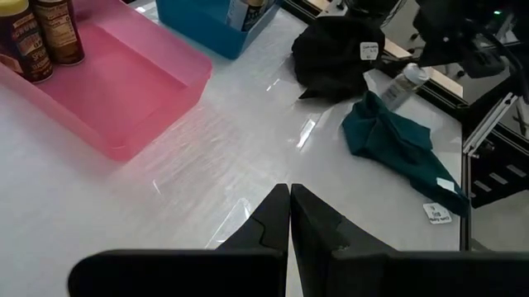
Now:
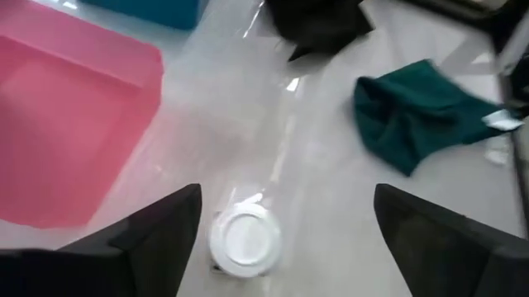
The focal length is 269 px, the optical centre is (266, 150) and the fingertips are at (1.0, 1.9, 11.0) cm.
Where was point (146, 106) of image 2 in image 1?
[191, 98]
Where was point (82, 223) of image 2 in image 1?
[122, 162]
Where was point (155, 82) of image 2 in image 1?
[203, 83]
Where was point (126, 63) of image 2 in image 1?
[185, 66]
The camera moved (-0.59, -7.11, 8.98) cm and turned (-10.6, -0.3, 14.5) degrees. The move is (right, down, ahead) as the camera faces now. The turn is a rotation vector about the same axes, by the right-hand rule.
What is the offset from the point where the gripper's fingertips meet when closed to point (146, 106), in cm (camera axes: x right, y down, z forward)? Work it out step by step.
Match in image 1: (191, 98)
Lens distortion: small
With the camera's turn undone = (191, 98) rotated by (10.6, 0.3, -14.5) degrees = (171, 66)
Parallax in y = 66 − 106 = -40 px
Pixels from centre = 66 − 150 = -84 px
Depth = (focal length × move down − pixels from centre × move ahead) / parallax = (269 × (-7.11) − (-84) × 8.98) / (-40) = (-1912.59 − (-754.32)) / (-40) = -1158.27 / (-40) = 29.0 cm
Right of the camera = (x − centre x) × depth / focal length = (146 − 266) × 29.0 / 269 = -12.9 cm
Down from the camera = (y − centre y) × depth / focal length = (106 − 150) × 29.0 / 269 = -4.7 cm
Offset = (right, down, depth) − fingertips = (-12.9, -4.7, 29.0) − (1.0, 1.9, 11.0) = (-13.9, -6.6, 18.0) cm
Would closing now pinch that exact spot? no
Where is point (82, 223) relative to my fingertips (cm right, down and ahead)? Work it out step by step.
Match in image 1: (122, 162)
Lens distortion: small
With the camera's turn undone = (122, 162) rotated by (10.6, 0.3, -14.5) degrees = (126, 148)
Parallax in y = 148 − 223 = -75 px
Pixels from centre = 148 − 150 = -2 px
Depth = (focal length × move down − pixels from centre × move ahead) / parallax = (269 × (-7.11) − (-2) × 8.98) / (-75) = (-1912.59 − (-17.96)) / (-75) = -1894.63 / (-75) = 25.3 cm
Right of the camera ≈ -17.6 cm
Down from the camera ≈ 7.0 cm
Offset = (right, down, depth) − fingertips = (-17.6, 7.0, 25.3) − (1.0, 1.9, 11.0) = (-18.6, 5.1, 14.3) cm
Would closing now pinch that exact spot? no
